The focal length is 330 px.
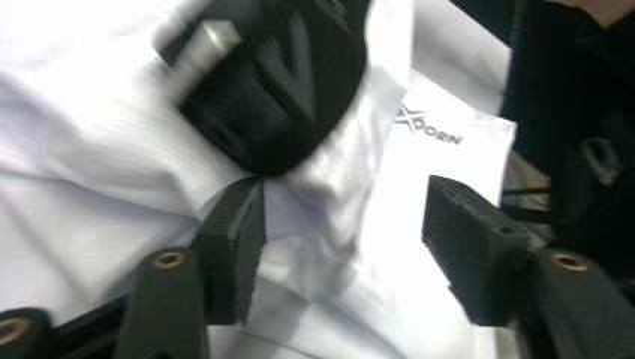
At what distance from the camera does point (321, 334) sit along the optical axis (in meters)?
0.125

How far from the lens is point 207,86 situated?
95 millimetres

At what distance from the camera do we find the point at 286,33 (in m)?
0.097

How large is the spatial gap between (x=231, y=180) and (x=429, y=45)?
0.252m

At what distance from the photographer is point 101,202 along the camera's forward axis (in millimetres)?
105

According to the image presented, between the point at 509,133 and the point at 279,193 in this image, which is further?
the point at 509,133

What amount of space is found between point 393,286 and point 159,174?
107 millimetres

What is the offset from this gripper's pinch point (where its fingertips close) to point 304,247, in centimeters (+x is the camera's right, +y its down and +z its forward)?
(-1.4, 1.6, 0.1)

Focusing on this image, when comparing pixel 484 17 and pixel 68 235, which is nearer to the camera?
pixel 68 235

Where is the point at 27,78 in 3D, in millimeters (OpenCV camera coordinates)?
(-68, -24, 76)

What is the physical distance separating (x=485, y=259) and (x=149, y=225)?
9.4 centimetres

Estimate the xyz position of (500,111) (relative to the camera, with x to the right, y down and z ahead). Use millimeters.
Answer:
(172, -64, 304)

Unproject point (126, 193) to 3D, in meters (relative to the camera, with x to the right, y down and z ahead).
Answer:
(-0.055, 0.004, 0.093)

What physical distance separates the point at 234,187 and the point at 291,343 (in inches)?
2.66

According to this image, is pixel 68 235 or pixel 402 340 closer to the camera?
pixel 68 235

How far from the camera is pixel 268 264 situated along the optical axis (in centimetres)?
10.8

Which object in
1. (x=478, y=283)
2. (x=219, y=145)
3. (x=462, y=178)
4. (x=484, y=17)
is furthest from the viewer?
(x=484, y=17)

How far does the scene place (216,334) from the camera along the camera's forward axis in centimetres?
10.5

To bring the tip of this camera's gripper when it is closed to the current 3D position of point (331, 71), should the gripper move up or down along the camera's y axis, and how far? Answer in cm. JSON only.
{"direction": "up", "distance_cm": 4.3}

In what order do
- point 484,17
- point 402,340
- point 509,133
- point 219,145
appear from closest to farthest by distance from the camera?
point 219,145
point 402,340
point 509,133
point 484,17

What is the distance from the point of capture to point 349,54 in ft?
0.348

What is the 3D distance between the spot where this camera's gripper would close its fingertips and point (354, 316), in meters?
0.052

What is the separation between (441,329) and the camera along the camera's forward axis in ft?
0.468

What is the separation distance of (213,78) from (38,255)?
7.7 centimetres

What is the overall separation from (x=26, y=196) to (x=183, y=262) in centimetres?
7.4

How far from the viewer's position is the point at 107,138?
7.4 cm

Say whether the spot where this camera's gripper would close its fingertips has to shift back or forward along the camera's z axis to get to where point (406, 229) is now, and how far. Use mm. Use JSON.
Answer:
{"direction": "forward", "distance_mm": 53}
